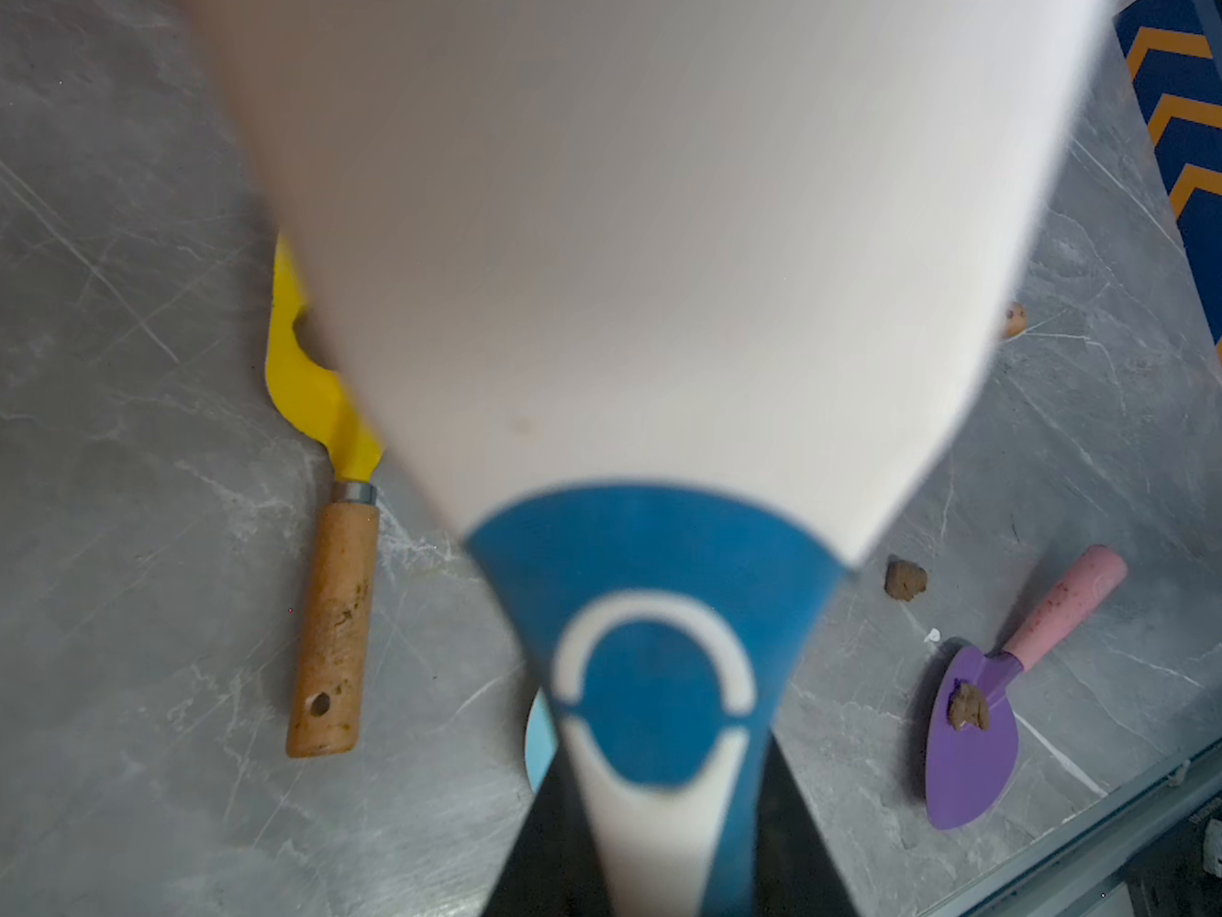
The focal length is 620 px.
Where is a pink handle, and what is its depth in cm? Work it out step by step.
Position in the image: (1091, 579)
Edge pixels: (1016, 657), (1116, 553)
Size in pixels = √((1116 - 1016)² + (657 - 553)²) = 144 px
Real size ≈ 9.6 cm
Depth = focal length × real size / size in pixels = 620 × 9.6 / 144 = 41.3 cm
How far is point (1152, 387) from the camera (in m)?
0.545
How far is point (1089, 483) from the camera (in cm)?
47.3
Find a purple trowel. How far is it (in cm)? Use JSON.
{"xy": [969, 759], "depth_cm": 34.9}
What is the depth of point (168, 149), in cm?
24.8
